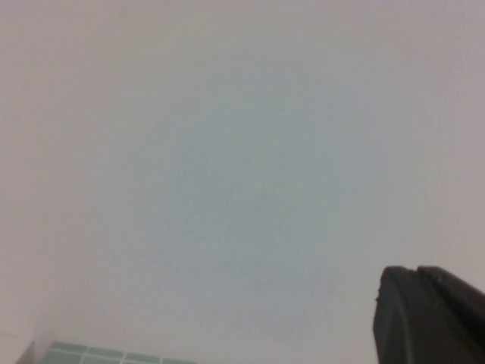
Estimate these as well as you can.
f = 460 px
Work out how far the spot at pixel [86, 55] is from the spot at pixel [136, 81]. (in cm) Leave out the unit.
5.9

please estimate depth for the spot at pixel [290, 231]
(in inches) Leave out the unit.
22.3

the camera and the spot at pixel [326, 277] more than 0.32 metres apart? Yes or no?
Yes.

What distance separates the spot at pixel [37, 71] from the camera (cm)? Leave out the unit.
51.4

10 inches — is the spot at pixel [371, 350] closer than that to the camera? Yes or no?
No.

